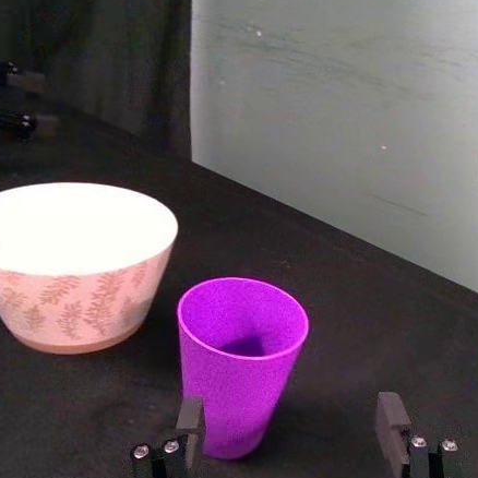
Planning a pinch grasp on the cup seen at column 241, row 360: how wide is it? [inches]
The span of the cup seen at column 241, row 360 from edge to edge is 2.2 inches.
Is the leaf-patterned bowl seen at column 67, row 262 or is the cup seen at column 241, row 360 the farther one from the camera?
Between the leaf-patterned bowl seen at column 67, row 262 and the cup seen at column 241, row 360, the more distant from the lens is the leaf-patterned bowl.
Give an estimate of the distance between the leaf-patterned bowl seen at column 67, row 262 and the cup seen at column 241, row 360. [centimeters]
The cup seen at column 241, row 360 lies at a distance from the leaf-patterned bowl seen at column 67, row 262 of about 21.0 centimeters.
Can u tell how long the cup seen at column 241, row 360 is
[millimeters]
Along its longest axis, the cup seen at column 241, row 360 measures 94 millimeters.
